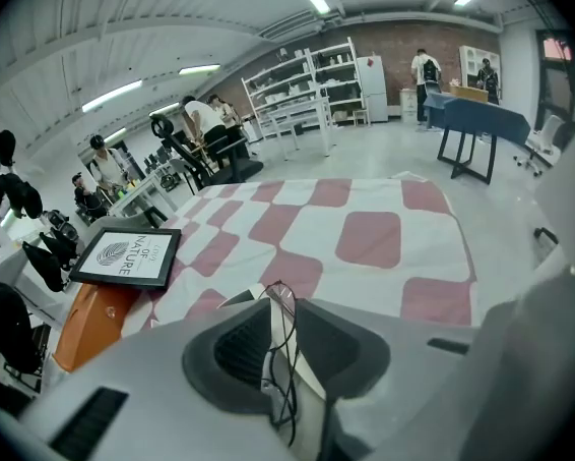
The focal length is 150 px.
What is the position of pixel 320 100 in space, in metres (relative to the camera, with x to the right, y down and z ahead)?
(0.436, -1.638, 1.558)

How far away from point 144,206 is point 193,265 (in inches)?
91.93

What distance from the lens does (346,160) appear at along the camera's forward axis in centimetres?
182.6

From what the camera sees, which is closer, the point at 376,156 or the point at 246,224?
the point at 246,224

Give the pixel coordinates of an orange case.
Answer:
(89, 325)

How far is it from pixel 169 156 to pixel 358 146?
455.1 centimetres

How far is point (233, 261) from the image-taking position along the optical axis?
211mm

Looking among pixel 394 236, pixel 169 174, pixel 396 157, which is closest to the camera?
pixel 394 236

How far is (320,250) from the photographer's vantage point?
0.600 ft

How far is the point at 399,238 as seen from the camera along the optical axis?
6.09 inches

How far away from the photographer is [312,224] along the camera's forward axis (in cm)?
21.8

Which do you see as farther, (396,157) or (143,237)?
(396,157)

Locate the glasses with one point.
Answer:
(277, 292)

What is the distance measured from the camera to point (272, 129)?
157.88 inches

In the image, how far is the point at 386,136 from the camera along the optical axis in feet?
7.057

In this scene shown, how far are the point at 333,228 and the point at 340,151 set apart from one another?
7.747 feet

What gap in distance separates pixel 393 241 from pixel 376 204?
6.8 centimetres

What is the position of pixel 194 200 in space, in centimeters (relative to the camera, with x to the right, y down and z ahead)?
(-28.8, -9.1, 42.3)

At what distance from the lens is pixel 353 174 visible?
154.6cm
